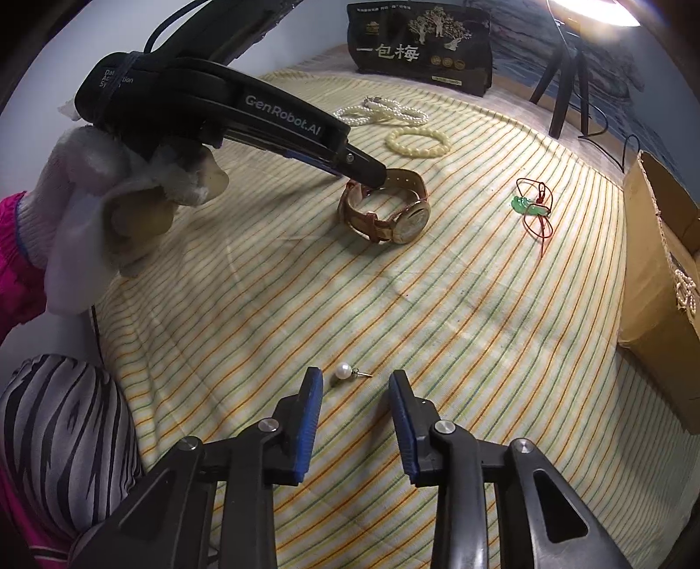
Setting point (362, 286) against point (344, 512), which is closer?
point (344, 512)

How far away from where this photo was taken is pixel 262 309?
16.1 cm

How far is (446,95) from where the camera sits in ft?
0.89

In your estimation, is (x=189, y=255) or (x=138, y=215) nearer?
(x=138, y=215)

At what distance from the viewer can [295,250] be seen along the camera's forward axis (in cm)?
17.6

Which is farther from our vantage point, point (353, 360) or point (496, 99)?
point (496, 99)

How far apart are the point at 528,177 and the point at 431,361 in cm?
19.2

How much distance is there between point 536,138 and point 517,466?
32.1 centimetres

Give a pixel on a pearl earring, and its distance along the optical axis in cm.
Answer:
(345, 372), 13.5 cm

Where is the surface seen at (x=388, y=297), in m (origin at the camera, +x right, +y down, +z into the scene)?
(0.021, -0.004, 0.153)

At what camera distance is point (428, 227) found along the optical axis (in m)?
0.17

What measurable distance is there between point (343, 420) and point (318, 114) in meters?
0.14

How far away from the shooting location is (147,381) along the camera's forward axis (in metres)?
0.15

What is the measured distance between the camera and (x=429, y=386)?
128 mm

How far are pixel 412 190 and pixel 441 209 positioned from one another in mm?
26

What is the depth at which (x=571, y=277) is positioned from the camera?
0.14m

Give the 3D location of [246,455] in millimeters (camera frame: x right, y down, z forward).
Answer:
(-29, 42, 62)

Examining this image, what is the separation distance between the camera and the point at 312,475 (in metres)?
0.12

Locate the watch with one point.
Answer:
(393,210)
